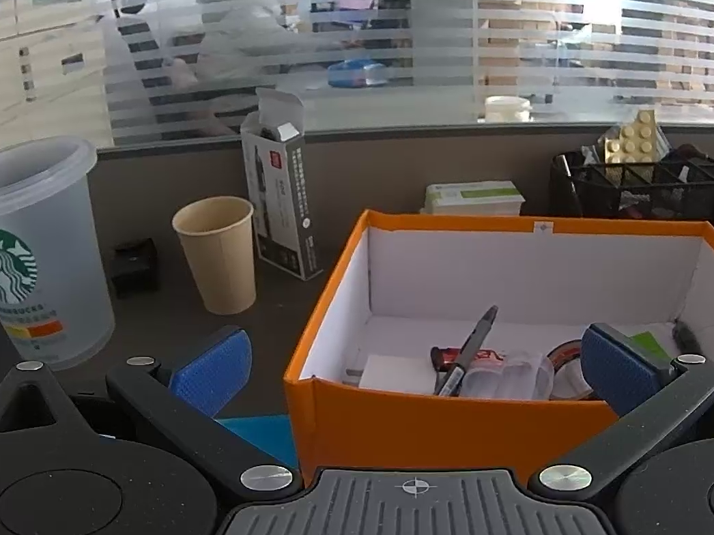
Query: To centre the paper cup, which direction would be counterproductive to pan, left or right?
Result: right
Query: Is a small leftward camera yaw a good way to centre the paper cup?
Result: yes
